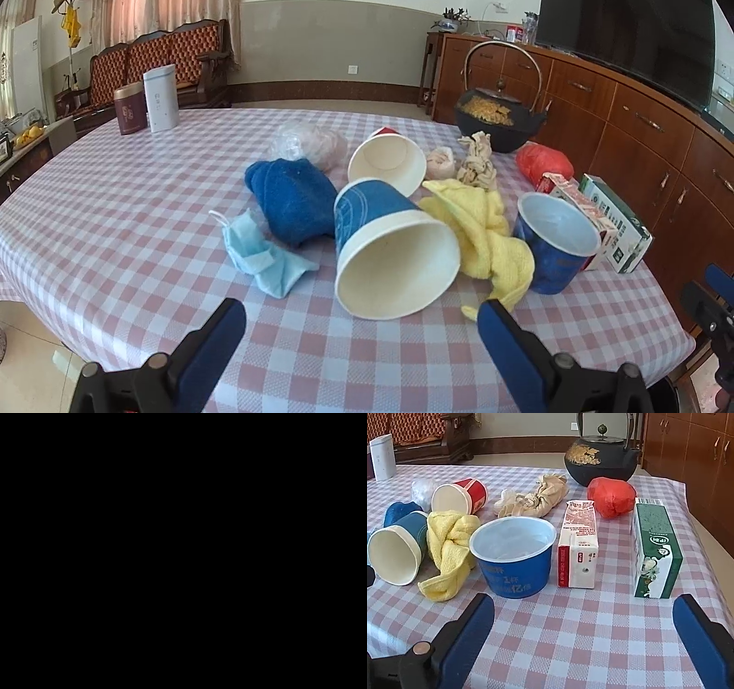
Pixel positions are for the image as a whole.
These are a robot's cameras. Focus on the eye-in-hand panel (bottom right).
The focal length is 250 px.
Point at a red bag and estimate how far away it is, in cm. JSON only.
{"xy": [611, 497], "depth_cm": 34.0}
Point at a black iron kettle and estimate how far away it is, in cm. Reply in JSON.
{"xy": [600, 460], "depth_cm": 43.7}
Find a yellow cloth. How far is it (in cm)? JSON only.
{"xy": [450, 548], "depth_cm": 22.3}
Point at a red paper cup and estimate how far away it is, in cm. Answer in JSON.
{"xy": [460, 497], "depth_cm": 32.0}
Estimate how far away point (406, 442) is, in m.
1.777
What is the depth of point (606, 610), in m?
0.219
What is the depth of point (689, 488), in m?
1.458
